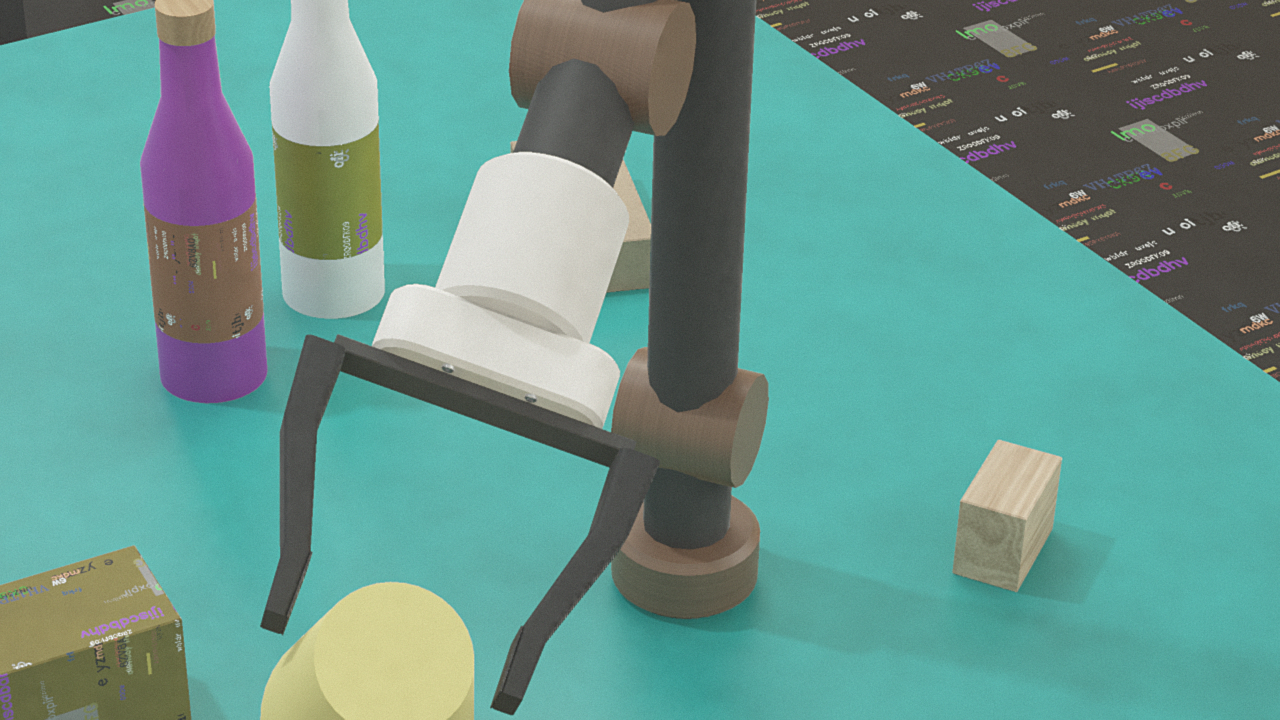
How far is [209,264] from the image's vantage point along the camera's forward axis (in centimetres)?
146.2

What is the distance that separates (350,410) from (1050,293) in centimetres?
42.6

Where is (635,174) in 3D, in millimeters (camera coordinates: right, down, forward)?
(-3, -118, 1730)

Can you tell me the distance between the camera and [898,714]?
51.61 inches

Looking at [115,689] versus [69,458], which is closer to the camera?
[115,689]

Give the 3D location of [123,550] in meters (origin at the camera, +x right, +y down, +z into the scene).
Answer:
(-0.244, 0.090, 1.287)

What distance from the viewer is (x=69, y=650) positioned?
4.026 feet

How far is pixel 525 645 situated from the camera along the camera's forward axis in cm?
101.9

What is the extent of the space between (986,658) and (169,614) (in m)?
0.399

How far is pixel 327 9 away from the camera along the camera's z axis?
149.1 centimetres

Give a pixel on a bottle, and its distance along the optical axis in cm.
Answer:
[201, 220], 144.6 cm

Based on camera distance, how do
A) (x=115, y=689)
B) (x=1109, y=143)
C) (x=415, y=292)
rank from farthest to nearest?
(x=1109, y=143), (x=115, y=689), (x=415, y=292)

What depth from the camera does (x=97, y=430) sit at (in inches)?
58.61

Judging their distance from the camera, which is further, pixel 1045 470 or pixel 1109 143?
pixel 1109 143

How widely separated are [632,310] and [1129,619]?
0.373 meters

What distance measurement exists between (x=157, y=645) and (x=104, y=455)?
24.5cm

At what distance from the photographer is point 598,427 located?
1.065 metres

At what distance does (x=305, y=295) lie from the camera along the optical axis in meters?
1.580
